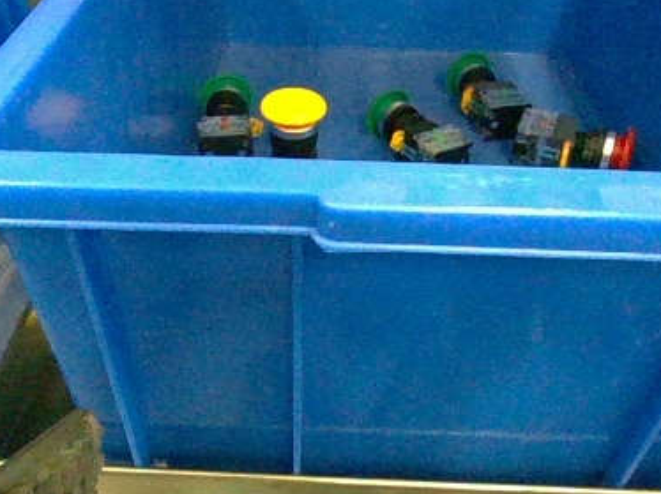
distance from the dark switch located at 571,147 to the point at 373,422 is roughly 29.1 cm
distance from the point at 462,291 to the point at 32,223 is roughly 12.4 cm
distance from the point at 647,249 to the point at 91,443 is roughly 14.9 cm
distance from the point at 23,184 to the point at 216,13 is roughly 43.9 cm
Of the point at 216,13 and the dark switch located at 571,147, nearest the camera position is the dark switch located at 571,147.
The z-distance from the camera to the point at 32,223 is 18.9 cm.
Measured from the camera, the closer of the point at 373,422 and the point at 647,249 is the point at 647,249.
